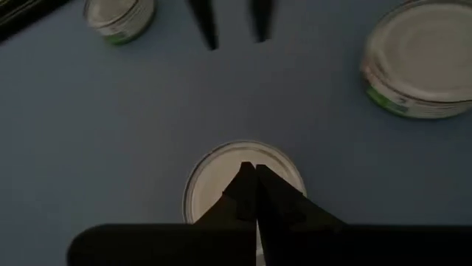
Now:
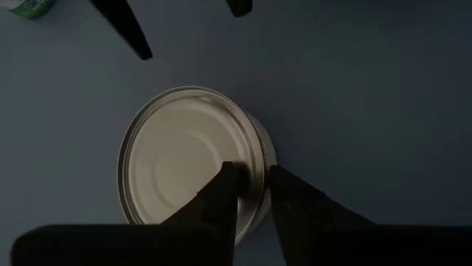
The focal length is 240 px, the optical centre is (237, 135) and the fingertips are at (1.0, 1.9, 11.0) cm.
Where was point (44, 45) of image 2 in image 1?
[122, 69]
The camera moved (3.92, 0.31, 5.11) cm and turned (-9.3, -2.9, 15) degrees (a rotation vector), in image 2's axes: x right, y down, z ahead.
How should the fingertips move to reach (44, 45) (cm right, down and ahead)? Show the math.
In image 1: (122, 69)
Lens distortion: small
Corrected for the turn = (122, 69) rotated by (9.3, 2.9, -15) degrees = (113, 60)
Disparity in x = 113 − 44 = 69 px
Pixels from centre = 113 − 237 = -124 px
Depth = (focal length × move right − pixels from centre × move ahead) / disparity = (240 × 3.92 − (-124) × 5.11) / 69 = (940.8 − (-633.64)) / 69 = 1574.44 / 69 = 22.8 cm
Right of the camera ≈ -18.6 cm
Down from the camera ≈ -8.7 cm
From the fingertips = (right, down, depth) − fingertips = (-18.6, -8.7, 22.8) − (1.0, 1.9, 11.0) = (-19.6, -10.6, 11.8) cm
Would closing now pinch that exact spot? no
